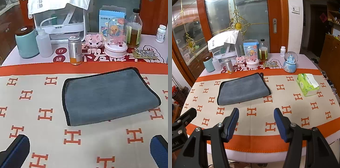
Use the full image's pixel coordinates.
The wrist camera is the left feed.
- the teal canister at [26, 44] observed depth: 60.4 cm
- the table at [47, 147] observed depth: 35.3 cm
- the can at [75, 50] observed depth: 55.0 cm
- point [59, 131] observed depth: 38.8 cm
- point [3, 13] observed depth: 77.0 cm
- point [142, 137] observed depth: 35.9 cm
